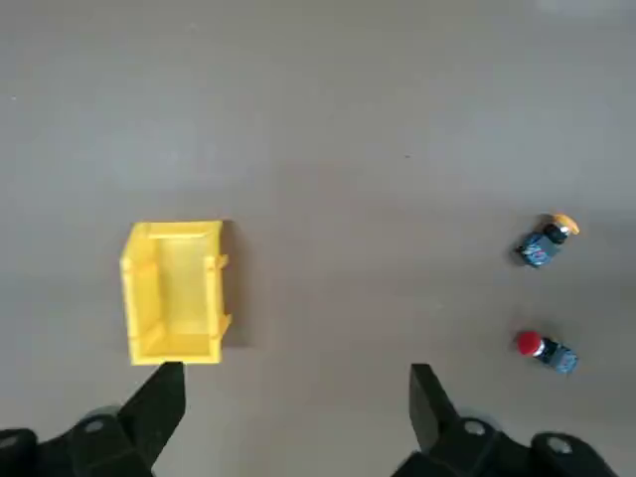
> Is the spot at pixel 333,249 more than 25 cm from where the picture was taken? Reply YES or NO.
YES
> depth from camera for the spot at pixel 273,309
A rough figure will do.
56 cm
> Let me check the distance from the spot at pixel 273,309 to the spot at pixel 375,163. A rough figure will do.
25 cm
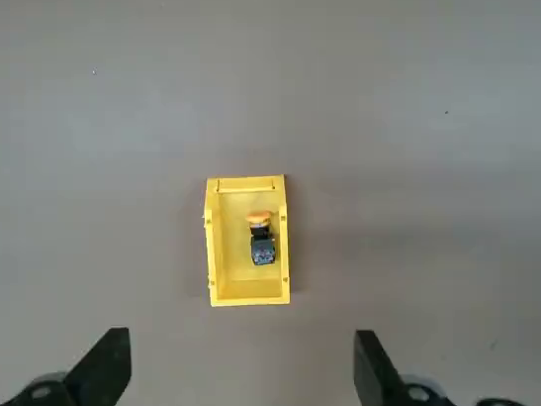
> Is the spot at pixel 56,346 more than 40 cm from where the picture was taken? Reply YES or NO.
YES
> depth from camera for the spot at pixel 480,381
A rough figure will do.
65 cm
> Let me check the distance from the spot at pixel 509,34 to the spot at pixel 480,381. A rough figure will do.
56 cm
